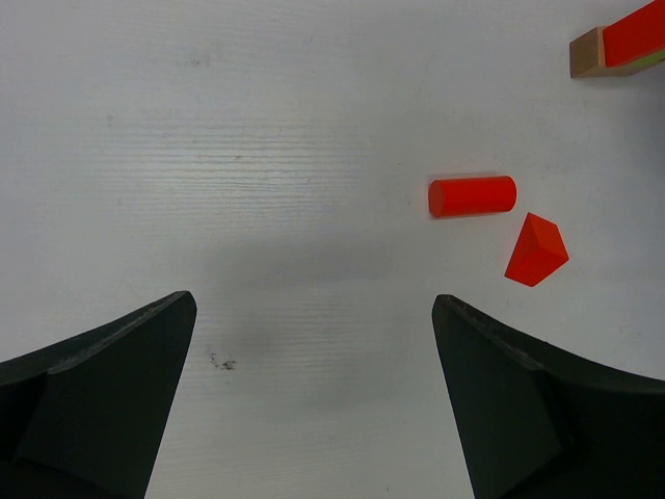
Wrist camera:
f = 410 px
Quick one: lateral offset from the jaws to the red cylinder (inches)? -> Right 3.9 in
Forward distance along the gripper's pointing direction, fingertips to the red cylinder (inches)? -> 4.2 in
